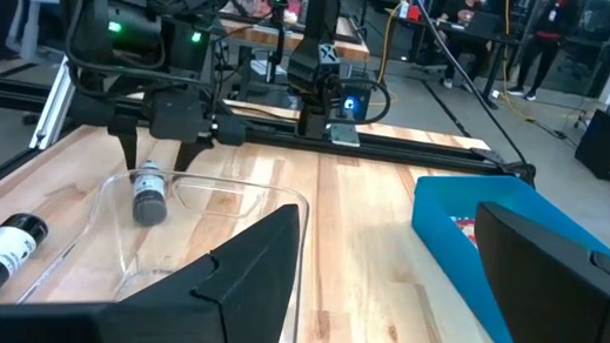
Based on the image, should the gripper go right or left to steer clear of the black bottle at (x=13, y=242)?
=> Right.
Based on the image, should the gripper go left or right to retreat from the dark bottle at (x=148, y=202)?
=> Right.
